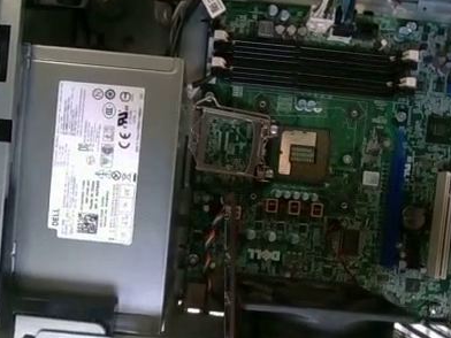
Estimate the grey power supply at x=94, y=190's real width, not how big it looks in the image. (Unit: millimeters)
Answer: about 81 millimeters
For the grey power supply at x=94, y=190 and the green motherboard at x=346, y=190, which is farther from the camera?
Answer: the green motherboard
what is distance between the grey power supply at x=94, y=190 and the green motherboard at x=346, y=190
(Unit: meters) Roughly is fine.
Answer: about 0.23 meters
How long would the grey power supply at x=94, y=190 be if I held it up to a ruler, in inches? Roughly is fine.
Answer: about 5 inches
